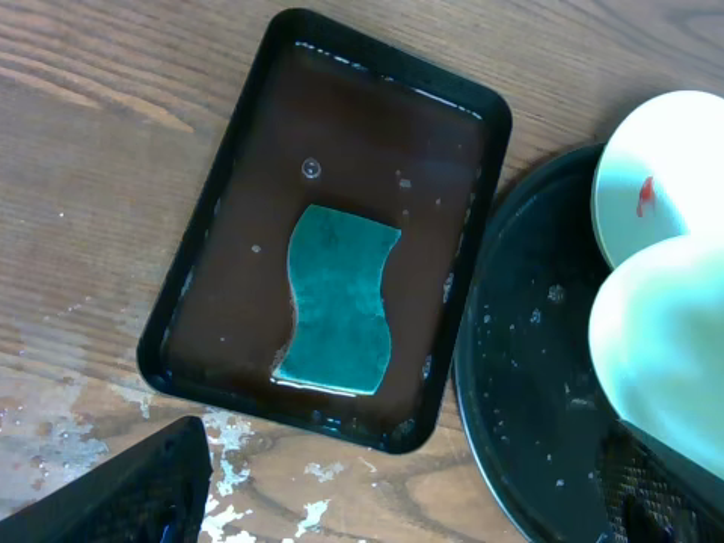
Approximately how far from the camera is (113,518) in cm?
7.0

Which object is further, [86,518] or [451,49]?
[451,49]

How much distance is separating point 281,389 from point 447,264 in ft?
0.490

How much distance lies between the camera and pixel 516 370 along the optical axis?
1.186 feet

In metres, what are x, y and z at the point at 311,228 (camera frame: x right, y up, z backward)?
(-0.033, 0.029, -0.333)

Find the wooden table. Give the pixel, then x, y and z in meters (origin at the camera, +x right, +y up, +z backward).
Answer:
(55, 180), at (-0.198, 0.059, -0.334)

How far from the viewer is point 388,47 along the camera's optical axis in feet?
1.175

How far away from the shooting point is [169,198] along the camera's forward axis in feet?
1.134

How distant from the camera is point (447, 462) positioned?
352 mm

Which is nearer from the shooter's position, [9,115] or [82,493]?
[82,493]

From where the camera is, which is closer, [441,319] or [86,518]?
[86,518]

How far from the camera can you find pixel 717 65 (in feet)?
1.499

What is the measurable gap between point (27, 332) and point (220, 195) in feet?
0.472

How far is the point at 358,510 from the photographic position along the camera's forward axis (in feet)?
1.105

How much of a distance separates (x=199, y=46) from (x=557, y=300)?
0.330 meters

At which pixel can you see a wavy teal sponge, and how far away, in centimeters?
(338, 302), 33.1 centimeters

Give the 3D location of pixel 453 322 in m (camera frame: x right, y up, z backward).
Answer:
(0.067, -0.037, -0.353)

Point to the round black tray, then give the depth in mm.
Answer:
[522,376], 362 mm

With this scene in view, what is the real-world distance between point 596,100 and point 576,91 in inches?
0.82

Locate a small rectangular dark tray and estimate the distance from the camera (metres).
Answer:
(355,144), 0.367 metres

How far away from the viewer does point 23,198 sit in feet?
1.080
